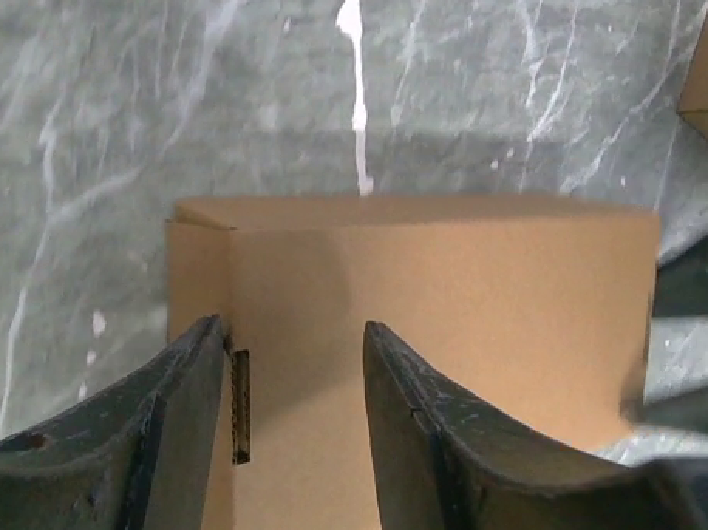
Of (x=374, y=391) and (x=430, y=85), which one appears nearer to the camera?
(x=374, y=391)

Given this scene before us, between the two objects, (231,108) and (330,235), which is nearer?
(330,235)

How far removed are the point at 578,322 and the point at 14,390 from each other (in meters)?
0.19

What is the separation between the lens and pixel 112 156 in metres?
0.17

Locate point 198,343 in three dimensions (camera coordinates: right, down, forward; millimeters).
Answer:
(-32, 16, 124)

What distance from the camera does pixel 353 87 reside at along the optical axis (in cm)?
21.9

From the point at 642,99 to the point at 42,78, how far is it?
0.931 feet

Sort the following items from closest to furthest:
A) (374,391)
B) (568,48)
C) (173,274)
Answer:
(374,391), (173,274), (568,48)

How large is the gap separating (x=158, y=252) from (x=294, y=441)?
0.07 metres

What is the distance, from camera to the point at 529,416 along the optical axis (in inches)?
8.46

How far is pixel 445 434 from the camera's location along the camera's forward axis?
85mm

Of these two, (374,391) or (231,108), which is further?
(231,108)

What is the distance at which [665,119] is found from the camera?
1.094ft

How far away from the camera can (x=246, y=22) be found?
19.3cm

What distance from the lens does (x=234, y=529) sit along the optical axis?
0.15 m

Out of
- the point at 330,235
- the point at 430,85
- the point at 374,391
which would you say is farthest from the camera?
the point at 430,85

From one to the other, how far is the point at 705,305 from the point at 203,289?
22.4 cm

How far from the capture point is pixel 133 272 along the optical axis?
0.601 ft

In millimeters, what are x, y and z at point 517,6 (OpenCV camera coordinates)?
(68, -109, 260)

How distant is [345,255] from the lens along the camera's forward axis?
16.4 cm

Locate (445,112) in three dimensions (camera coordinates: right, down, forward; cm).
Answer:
(3.6, -6.1, 24.6)

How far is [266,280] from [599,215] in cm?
13.3

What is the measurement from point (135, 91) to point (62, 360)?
0.08 meters
